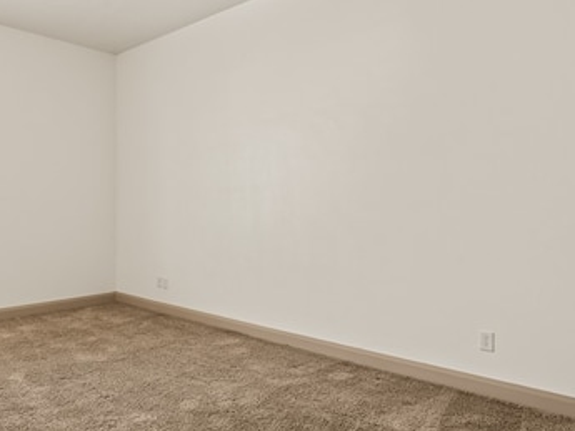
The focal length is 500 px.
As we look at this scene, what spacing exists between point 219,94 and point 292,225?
1.43 m

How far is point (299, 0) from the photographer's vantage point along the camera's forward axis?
3.86 metres

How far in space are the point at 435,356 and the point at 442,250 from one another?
66 centimetres

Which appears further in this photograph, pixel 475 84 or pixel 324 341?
pixel 324 341

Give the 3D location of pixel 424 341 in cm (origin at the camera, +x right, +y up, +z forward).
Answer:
(82, -78, 333)

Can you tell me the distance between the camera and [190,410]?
2.66m

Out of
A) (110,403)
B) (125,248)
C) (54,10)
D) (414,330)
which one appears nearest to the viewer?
(110,403)

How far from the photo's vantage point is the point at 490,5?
119 inches

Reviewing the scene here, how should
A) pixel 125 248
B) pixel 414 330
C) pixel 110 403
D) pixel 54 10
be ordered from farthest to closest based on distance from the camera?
pixel 125 248 > pixel 54 10 > pixel 414 330 > pixel 110 403

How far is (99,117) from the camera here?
5.27 meters

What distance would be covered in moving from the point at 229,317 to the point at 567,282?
2529mm

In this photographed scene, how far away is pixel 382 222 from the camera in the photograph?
348 cm

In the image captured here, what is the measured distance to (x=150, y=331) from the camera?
13.9ft

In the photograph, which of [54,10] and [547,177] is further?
[54,10]

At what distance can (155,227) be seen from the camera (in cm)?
501

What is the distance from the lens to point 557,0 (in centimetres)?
283

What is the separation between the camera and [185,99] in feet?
15.5

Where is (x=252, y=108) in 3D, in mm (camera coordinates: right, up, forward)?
(-312, 901, 4191)

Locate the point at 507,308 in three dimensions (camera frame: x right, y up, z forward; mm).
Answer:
(1183, -509, 3032)

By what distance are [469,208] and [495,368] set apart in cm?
91

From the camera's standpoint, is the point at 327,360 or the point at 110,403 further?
the point at 327,360

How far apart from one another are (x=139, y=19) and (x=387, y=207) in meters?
2.84

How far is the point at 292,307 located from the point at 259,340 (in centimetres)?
43
